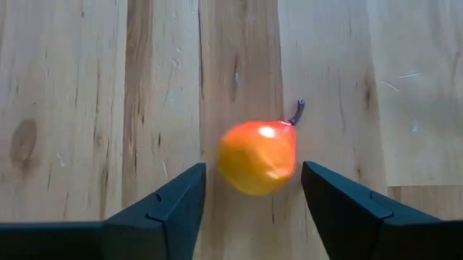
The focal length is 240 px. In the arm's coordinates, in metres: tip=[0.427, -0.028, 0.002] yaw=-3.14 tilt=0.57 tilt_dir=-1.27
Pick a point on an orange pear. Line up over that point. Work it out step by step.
Orange pear: at (257, 157)
Spot straight below the gripper: (258, 169)
Offset right in the image ≈ 0.002 m
Offset up in the image ≈ 0.004 m
Image right, in the arm's axes = (cos(yaw), sin(yaw)) = (cos(-3.14), sin(-3.14)) = (-1.000, -0.002)
Image up, in the arm's axes = (-sin(yaw), cos(yaw)) = (0.002, -1.000)
Move = offset right · image right + offset up · image up = 0.002 · (-1.000, -0.002) + 0.004 · (0.002, -1.000) = (-0.002, -0.004) m
Target = tip + move = (0.427, -0.028) + (-0.002, -0.004) = (0.425, -0.032) m
Distance to move = √((-0.002)² + (-0.004)²) = 0.004 m
Already lined up (within 0.02 m)? 0.004 < 0.02, so yes
